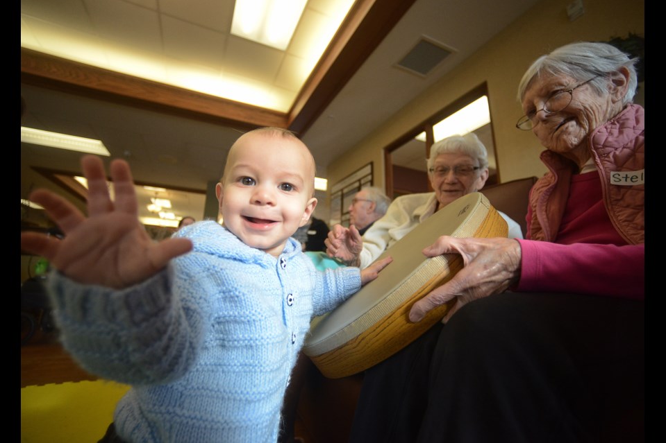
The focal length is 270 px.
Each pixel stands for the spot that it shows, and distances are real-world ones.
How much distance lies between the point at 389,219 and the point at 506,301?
1416 millimetres

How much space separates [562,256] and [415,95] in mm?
3261

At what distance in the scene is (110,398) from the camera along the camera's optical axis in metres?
1.62

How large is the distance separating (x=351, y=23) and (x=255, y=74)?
1.50m

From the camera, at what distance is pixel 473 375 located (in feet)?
1.70

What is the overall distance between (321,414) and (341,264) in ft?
2.33

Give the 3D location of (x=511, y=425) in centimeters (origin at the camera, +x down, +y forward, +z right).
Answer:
(35, 47, 31)

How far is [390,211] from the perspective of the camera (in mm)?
2075

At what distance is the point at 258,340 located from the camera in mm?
547

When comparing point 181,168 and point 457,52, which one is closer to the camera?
point 457,52

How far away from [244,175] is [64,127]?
20.1 feet

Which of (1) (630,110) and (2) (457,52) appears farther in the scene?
(2) (457,52)

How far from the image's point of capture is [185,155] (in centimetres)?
549

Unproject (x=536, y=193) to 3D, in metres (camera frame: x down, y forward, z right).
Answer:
(-0.12, 1.12, 0.83)

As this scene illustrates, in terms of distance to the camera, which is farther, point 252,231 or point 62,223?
point 252,231

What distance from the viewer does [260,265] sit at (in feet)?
2.10

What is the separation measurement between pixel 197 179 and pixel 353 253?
6.58 m

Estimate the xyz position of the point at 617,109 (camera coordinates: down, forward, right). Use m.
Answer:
(-0.38, 0.93, 0.97)

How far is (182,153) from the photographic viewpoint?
17.7 feet

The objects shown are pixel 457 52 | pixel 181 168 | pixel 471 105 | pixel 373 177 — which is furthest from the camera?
pixel 181 168

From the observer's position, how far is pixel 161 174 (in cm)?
655

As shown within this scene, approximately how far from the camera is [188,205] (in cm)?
1010

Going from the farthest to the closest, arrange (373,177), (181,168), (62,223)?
(181,168) > (373,177) > (62,223)
